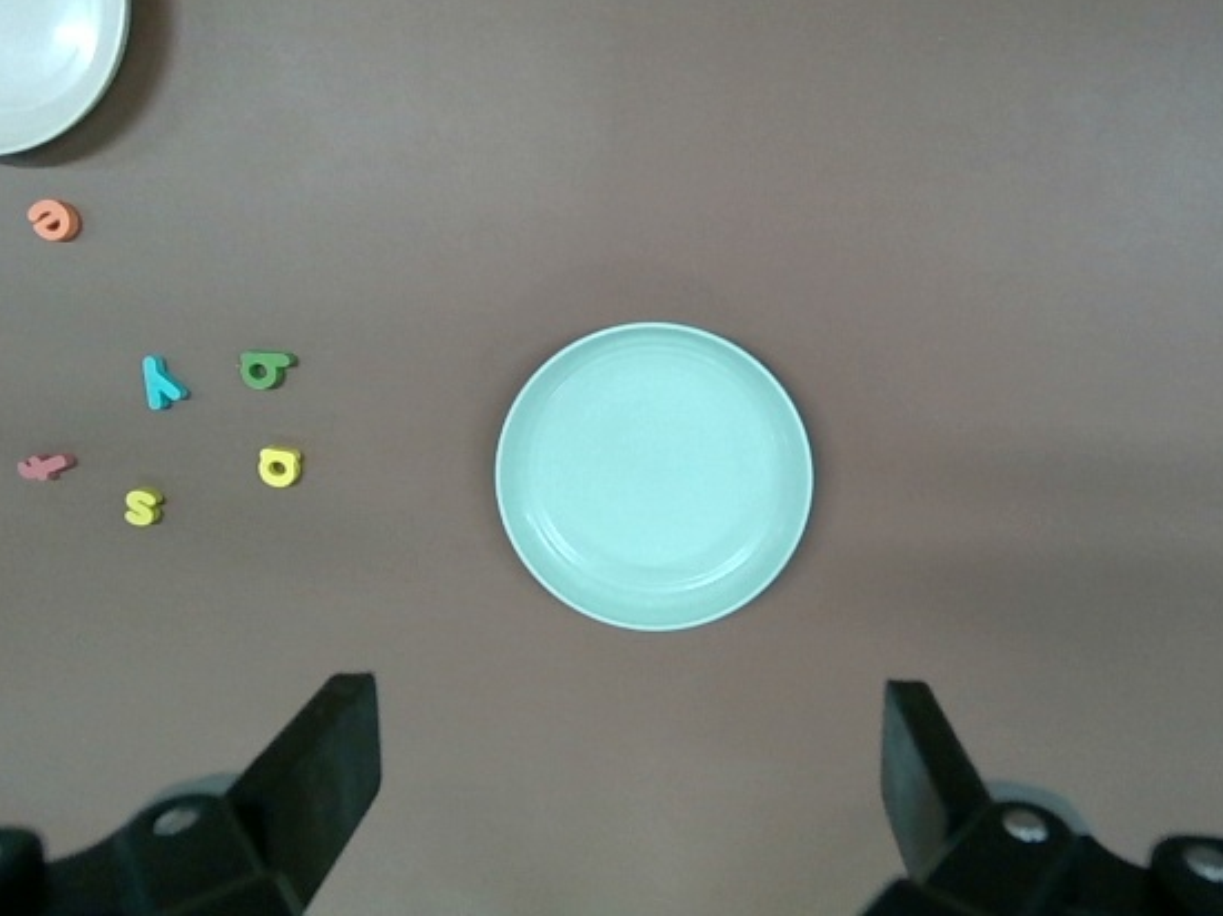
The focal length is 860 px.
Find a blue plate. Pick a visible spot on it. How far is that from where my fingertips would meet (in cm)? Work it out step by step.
Where the fingertips would meet: at (638, 699), depth: about 16.4 cm
Blue plate: at (652, 454), depth: about 55.5 cm
Forward = object depth - fingertip depth = 55.5 - 16.4 = 39.1 cm
Right of the fingertips: about -1.6 cm
Down from the fingertips: about -1.6 cm
Straight-line distance = sqrt(forward^2 + right^2 + down^2) = sqrt(39.1^2 + (-1.6)^2 + (-1.6)^2) = 39.2 cm
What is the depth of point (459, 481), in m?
0.57
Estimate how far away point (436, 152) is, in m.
0.54
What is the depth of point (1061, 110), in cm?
51.7
